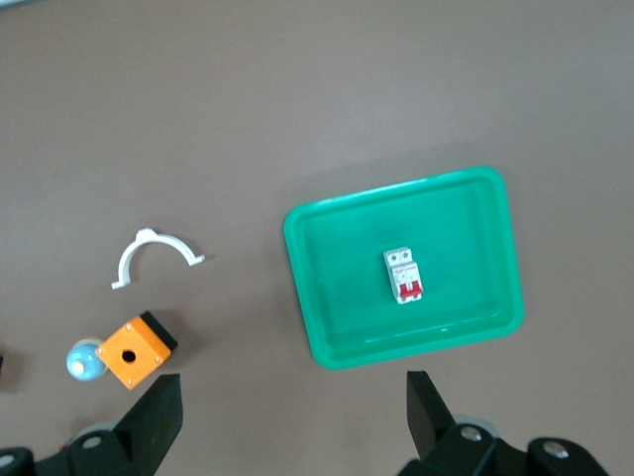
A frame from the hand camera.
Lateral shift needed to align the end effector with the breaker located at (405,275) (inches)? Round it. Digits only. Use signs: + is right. 5
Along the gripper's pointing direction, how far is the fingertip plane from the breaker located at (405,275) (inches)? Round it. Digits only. 15
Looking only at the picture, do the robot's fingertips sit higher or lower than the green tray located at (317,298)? lower
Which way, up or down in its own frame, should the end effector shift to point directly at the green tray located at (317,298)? down
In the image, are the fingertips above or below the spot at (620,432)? above
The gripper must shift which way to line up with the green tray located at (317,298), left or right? right
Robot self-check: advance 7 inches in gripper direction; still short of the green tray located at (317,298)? yes
